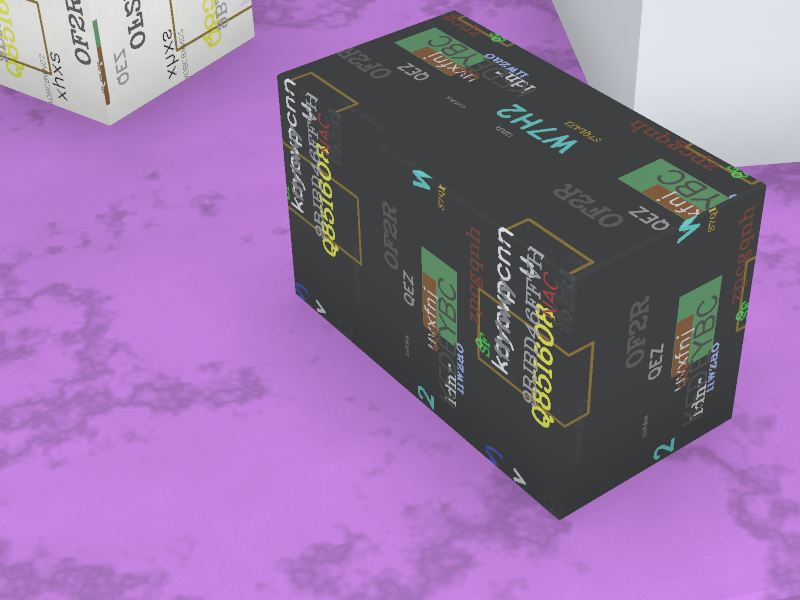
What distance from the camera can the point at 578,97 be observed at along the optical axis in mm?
396

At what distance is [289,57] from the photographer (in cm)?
58.5

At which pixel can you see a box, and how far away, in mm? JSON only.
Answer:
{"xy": [520, 252], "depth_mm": 344}

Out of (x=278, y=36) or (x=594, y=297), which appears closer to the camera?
(x=594, y=297)

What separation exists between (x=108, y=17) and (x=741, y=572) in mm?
301

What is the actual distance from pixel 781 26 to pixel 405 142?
16.7 centimetres

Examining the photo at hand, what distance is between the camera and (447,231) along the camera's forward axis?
368 mm

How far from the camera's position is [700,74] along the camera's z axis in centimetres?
48.8

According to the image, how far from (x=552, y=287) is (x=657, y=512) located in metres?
0.078

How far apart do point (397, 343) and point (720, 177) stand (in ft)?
0.344

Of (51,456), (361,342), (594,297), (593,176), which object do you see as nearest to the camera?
(594,297)

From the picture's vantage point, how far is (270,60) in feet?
1.915

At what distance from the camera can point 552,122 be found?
385 mm

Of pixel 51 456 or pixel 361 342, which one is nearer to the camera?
pixel 51 456

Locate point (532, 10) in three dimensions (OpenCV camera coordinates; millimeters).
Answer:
(56, -122, 613)

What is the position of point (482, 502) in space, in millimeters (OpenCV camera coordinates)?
(22, 53, 385)

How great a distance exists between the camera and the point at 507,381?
372 millimetres

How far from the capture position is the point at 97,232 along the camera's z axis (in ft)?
1.607
